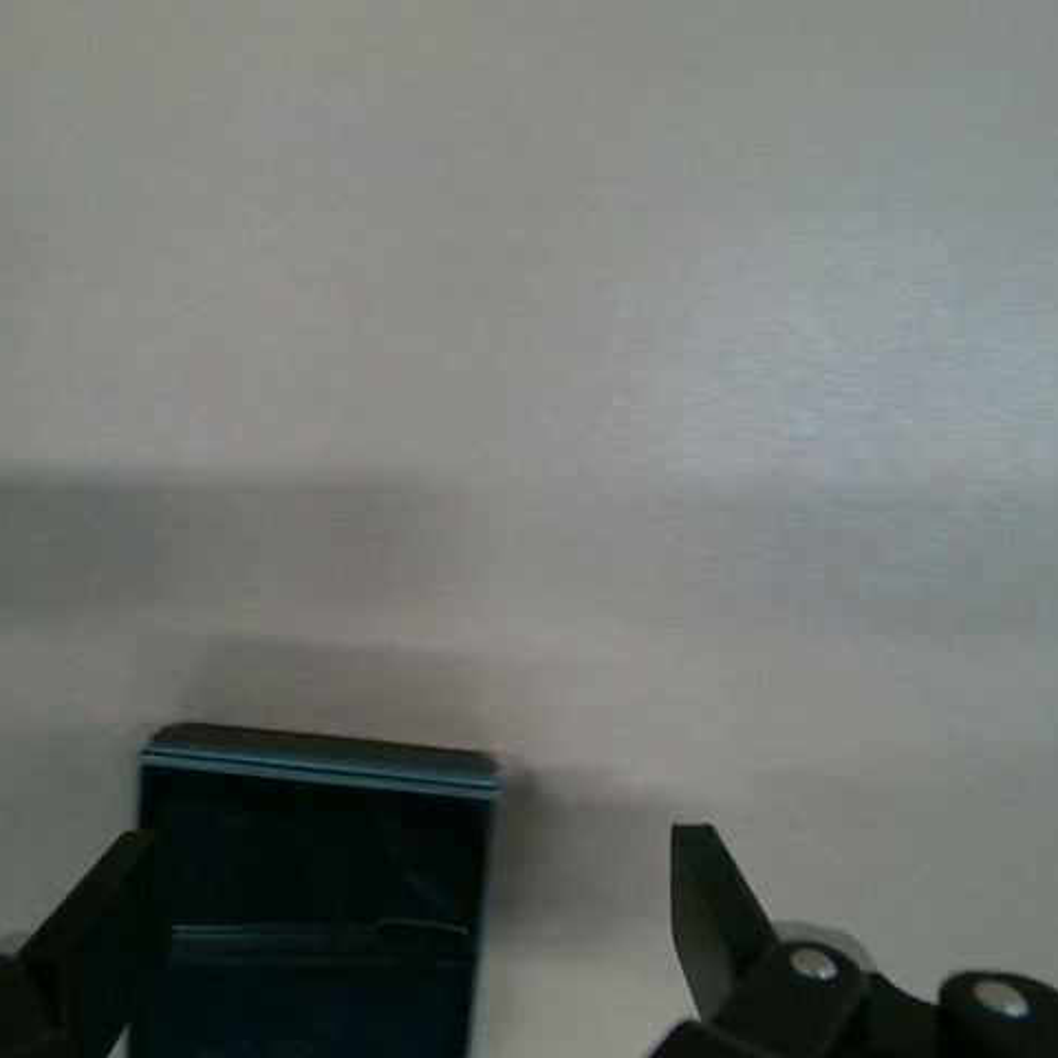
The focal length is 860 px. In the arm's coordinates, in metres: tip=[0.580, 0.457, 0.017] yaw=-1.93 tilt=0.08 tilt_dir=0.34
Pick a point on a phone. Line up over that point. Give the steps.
Phone: pixel (320, 904)
Where the gripper would land: (422, 837)
Offset right in the picture ≈ -0.020 m
Offset up in the picture ≈ -0.014 m
Picture right, in the arm's axes = (cos(yaw), sin(yaw)) = (cos(-1.93), sin(-1.93)) = (-0.352, -0.936)
Picture up, in the arm's axes = (-sin(yaw), cos(yaw)) = (0.936, -0.352)
Move = offset right · picture right + offset up · picture up = -0.020 · (-0.352, -0.936) + (-0.014) · (0.936, -0.352) = (-0.006, 0.024) m
Goal = tip + move = (0.580, 0.457) + (-0.006, 0.024) = (0.574, 0.481) m
Length of the move = √((-0.006)² + 0.024²) = 0.025 m
Lined up to begin with (within 0.02 m)? 0.025 ≥ 0.02, so no
